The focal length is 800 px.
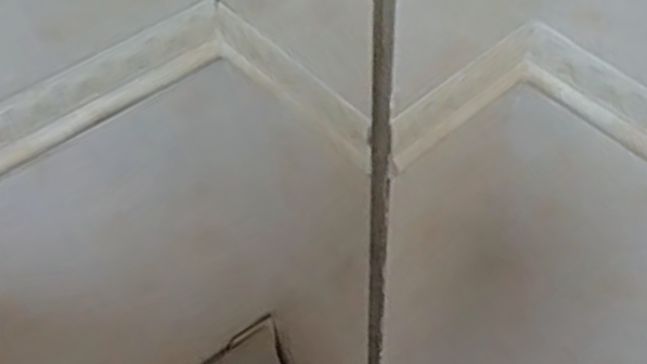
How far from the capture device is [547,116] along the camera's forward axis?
0.802 meters

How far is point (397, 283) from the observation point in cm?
99.4

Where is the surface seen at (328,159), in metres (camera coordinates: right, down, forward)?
(0.007, -0.026, 0.966)

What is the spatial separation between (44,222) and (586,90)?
54.0 centimetres

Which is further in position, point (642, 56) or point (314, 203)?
point (314, 203)

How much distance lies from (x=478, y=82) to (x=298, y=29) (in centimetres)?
19.0

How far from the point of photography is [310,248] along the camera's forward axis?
3.450 feet

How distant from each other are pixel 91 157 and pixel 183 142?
101mm

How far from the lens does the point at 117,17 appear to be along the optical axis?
721 millimetres

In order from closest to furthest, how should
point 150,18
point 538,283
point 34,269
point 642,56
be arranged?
point 642,56, point 150,18, point 34,269, point 538,283

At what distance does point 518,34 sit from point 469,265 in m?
0.339

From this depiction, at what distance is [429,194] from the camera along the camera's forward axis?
892 millimetres

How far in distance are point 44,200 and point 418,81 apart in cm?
39.3

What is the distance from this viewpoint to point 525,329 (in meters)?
0.979

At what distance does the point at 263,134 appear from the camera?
35.65 inches

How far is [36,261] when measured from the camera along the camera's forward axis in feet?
2.731

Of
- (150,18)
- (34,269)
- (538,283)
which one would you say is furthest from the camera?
(538,283)

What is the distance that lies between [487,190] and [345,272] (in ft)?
1.000

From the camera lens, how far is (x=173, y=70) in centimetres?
78.2

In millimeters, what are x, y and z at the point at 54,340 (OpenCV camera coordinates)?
(-300, 178, 891)

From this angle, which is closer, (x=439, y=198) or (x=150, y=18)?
(x=150, y=18)

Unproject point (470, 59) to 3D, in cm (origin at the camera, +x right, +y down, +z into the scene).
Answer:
(12.7, -10.5, 69.5)

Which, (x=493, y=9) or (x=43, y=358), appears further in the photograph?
(x=43, y=358)
